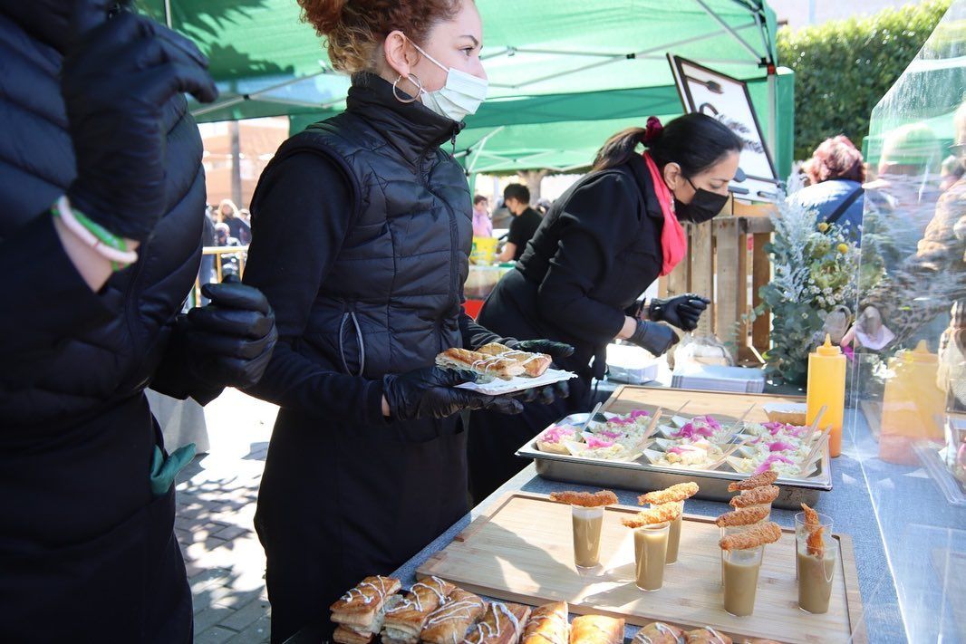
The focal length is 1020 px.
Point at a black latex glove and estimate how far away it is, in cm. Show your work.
Pixel: (439, 395)
Edges: (382, 390), (523, 406)
Size in the image = √((523 − 382)² + (406 − 390)²) = 142 px
Physical size ≈ 18.1 cm
Depth = focal length × physical size / size in the image = 1020 × 18.1 / 142 = 130.0 cm
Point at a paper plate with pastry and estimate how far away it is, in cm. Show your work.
Pixel: (501, 369)
Edges: (436, 361), (574, 377)
Size in the image = √((574 − 436)² + (377 − 361)²) = 139 px
Physical size ≈ 20.2 cm
Depth = focal length × physical size / size in the image = 1020 × 20.2 / 139 = 148.2 cm
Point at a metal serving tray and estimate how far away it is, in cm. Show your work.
Pixel: (670, 477)
Edges: (518, 454), (829, 488)
Size in the image = √((829 − 518)² + (488 − 454)²) = 313 px
Physical size ≈ 48.7 cm
Depth = focal length × physical size / size in the image = 1020 × 48.7 / 313 = 158.7 cm
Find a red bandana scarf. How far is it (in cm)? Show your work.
Pixel: (671, 221)
Edges: (645, 151), (676, 264)
Size in the image = √((676 − 645)² + (264 − 151)²) = 117 px
Physical size ≈ 24.2 cm
Depth = focal length × physical size / size in the image = 1020 × 24.2 / 117 = 211.0 cm
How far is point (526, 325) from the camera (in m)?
2.153
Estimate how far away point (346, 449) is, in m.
1.412
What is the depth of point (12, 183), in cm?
99.5
